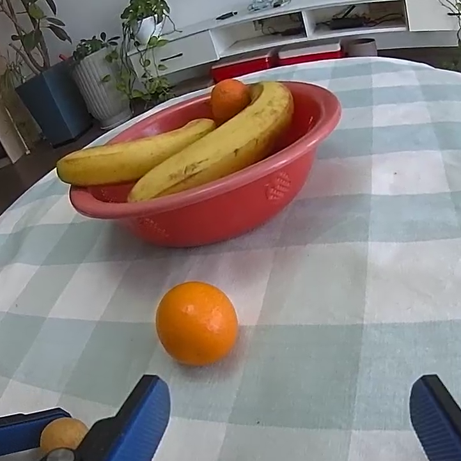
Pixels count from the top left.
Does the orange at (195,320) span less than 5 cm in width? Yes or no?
yes

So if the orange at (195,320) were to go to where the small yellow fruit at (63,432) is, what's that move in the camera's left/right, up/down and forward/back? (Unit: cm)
6.1 left, 5.2 down, 2.0 back

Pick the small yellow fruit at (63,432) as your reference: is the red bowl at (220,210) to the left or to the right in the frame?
right

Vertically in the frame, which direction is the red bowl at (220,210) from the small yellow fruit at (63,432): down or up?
up

